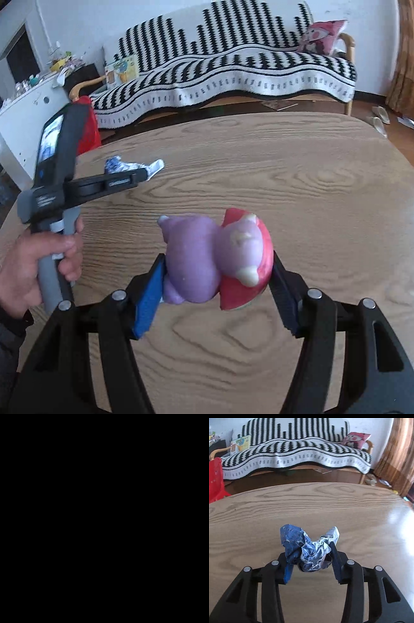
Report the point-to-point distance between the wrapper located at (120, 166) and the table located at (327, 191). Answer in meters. Approximately 0.310 metres.
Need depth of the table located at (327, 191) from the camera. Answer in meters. Close to 0.212 metres.
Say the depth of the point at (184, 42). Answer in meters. The point at (184, 42) sits about 1.002 metres away.
